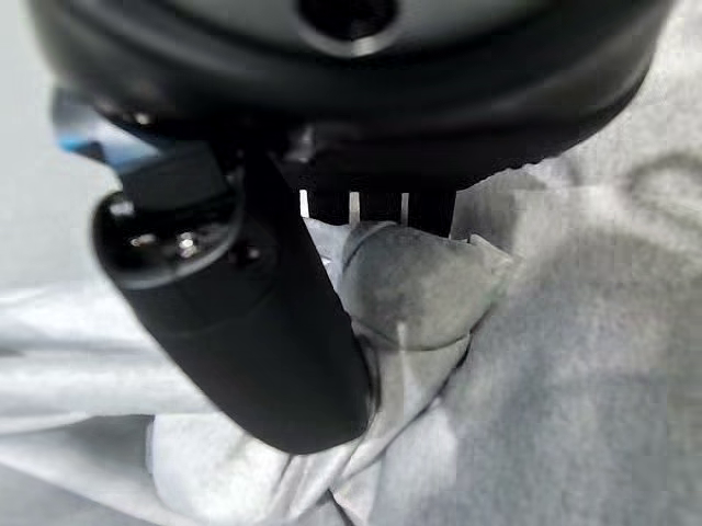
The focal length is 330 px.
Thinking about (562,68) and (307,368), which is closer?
(562,68)

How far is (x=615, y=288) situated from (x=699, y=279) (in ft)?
0.058

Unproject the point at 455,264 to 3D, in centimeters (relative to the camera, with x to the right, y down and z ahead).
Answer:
(3.2, -0.3, 10.2)

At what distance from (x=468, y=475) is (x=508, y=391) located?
25mm

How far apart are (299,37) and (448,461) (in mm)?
105

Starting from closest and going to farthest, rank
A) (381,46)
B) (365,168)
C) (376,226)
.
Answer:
(381,46) → (365,168) → (376,226)

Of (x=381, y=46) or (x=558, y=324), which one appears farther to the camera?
(x=558, y=324)

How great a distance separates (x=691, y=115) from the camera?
0.110m

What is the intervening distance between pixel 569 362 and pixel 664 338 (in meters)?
0.021

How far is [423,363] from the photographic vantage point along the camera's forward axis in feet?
0.331

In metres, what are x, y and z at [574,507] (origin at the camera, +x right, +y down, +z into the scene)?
(0.048, 0.050, 0.070)

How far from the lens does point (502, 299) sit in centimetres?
11.2

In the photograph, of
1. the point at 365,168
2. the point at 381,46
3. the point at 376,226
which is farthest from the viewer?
the point at 376,226

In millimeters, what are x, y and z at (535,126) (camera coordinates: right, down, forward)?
(35, -28, 63)

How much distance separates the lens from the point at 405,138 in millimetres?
62

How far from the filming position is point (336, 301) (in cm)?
8.1

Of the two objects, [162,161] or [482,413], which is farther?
[482,413]

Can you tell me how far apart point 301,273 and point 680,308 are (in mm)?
95

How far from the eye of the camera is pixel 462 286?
10.2cm

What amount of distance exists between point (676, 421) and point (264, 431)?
3.70 inches

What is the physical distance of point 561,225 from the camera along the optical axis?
11.7 cm

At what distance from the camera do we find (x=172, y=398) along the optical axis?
0.319ft

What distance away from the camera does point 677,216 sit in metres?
0.098
